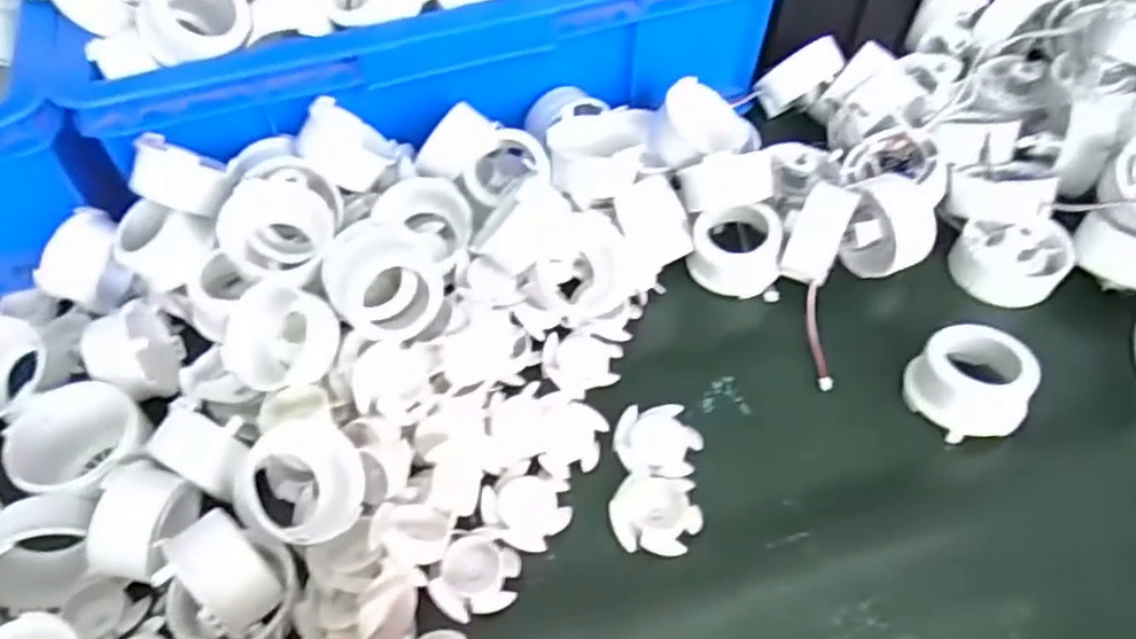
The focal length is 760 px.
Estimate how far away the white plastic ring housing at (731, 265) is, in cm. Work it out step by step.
Endpoints: (687, 257), (779, 257)
Actual span ≈ 5.4 cm
Span in pixels = 779 − 687 = 92 px
Distance from the camera = focal length × actual span / span in pixels = 760 × 5.4 / 92 = 44.6 cm
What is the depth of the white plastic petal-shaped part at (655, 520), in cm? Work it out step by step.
Endpoints: (608, 515), (703, 515)
Actual span ≈ 4.5 cm
Span in pixels = 703 − 608 = 95 px
Distance from the camera = focal length × actual span / span in pixels = 760 × 4.5 / 95 = 36.0 cm
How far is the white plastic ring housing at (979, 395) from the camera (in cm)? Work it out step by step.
Endpoints: (902, 384), (1040, 384)
Actual span ≈ 6.9 cm
Span in pixels = 1040 − 902 = 138 px
Distance from the camera = focal length × actual span / span in pixels = 760 × 6.9 / 138 = 38.0 cm
